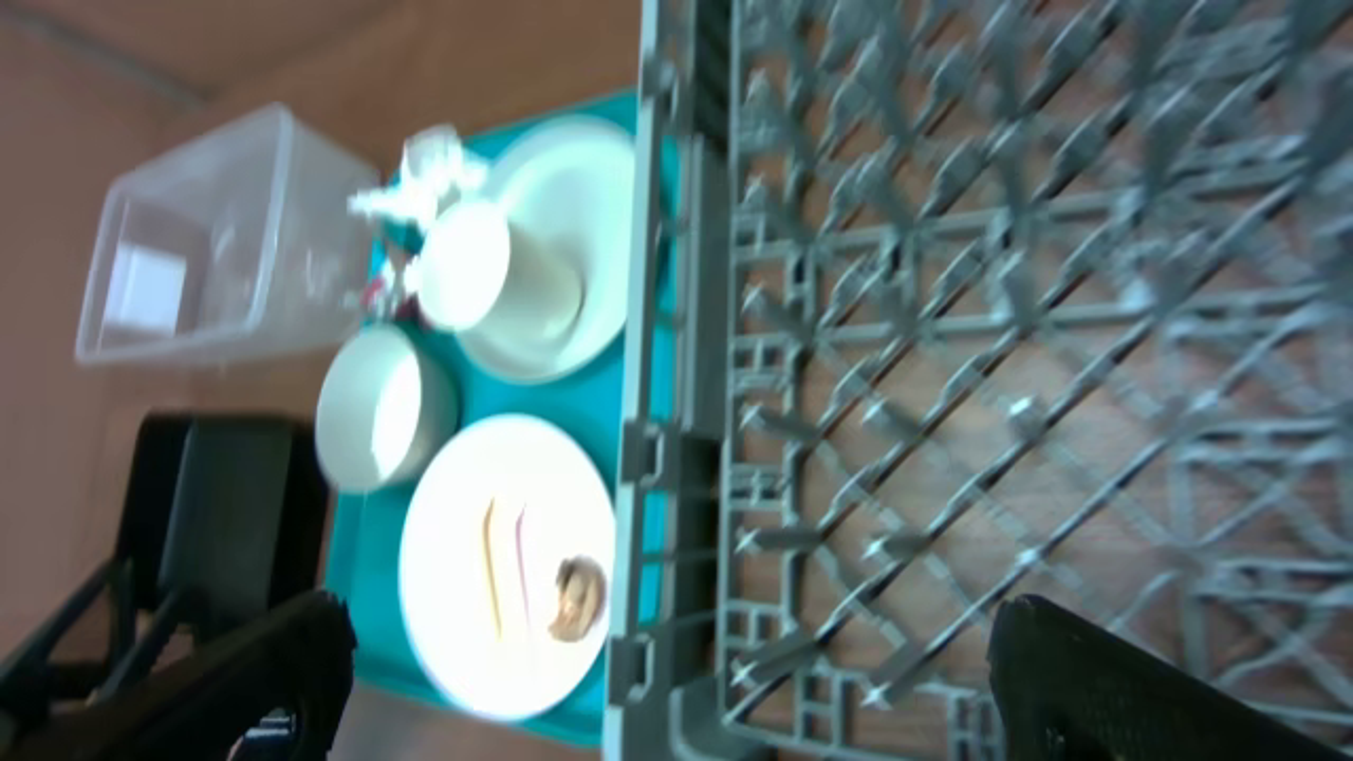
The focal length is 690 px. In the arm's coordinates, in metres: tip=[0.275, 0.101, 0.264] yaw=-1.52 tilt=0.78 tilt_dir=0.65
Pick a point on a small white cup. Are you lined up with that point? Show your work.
Small white cup: pixel (499, 286)
Where the gripper would land if lowered vertically: (947, 550)
Error right in the picture ≈ -0.217 m
Error up in the picture ≈ 0.140 m
Picture right, in the arm's axes = (cos(yaw), sin(yaw)) = (cos(-1.52), sin(-1.52)) = (0.051, -0.999)
Picture up, in the arm's axes = (-sin(yaw), cos(yaw)) = (0.999, 0.051)
Move = error right · picture right + error up · picture up = -0.217 · (0.051, -0.999) + 0.140 · (0.999, 0.051) = (0.129, 0.224) m
Goal = tip + move = (0.275, 0.101) + (0.129, 0.224) = (0.404, 0.325) m
Length of the move = √(0.129² + 0.224²) = 0.258 m
Lined up (within 0.02 m)? 0.258 ≥ 0.02, so no
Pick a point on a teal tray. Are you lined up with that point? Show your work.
Teal tray: pixel (576, 402)
Where the gripper would land if lowered vertically: (947, 550)
Error right in the picture ≈ -0.228 m
Error up in the picture ≈ 0.087 m
Picture right, in the arm's axes = (cos(yaw), sin(yaw)) = (cos(-1.52), sin(-1.52)) = (0.051, -0.999)
Picture up, in the arm's axes = (-sin(yaw), cos(yaw)) = (0.999, 0.051)
Move = error right · picture right + error up · picture up = -0.228 · (0.051, -0.999) + 0.087 · (0.999, 0.051) = (0.075, 0.232) m
Goal = tip + move = (0.275, 0.101) + (0.075, 0.232) = (0.350, 0.333) m
Length of the move = √(0.075² + 0.232²) = 0.244 m
Lined up (within 0.02 m)? 0.244 ≥ 0.02, so no
